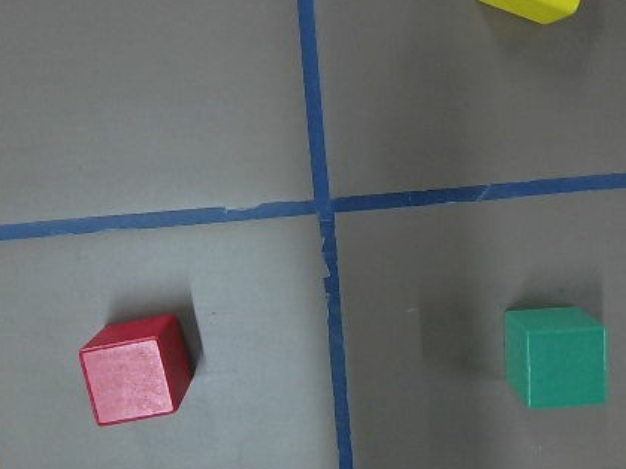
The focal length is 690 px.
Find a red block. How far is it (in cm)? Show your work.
Location: (136, 363)
Opposite edges: (87, 382), (189, 357)
Size in pixels = √((189 − 87)² + (382 − 357)²) = 105 px
Actual size ≈ 6.7 cm
Depth = focal length × actual size / size in pixels = 690 × 6.7 / 105 = 44.0 cm
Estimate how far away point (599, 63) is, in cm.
43.5
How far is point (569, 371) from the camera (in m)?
0.41
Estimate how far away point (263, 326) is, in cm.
45.8
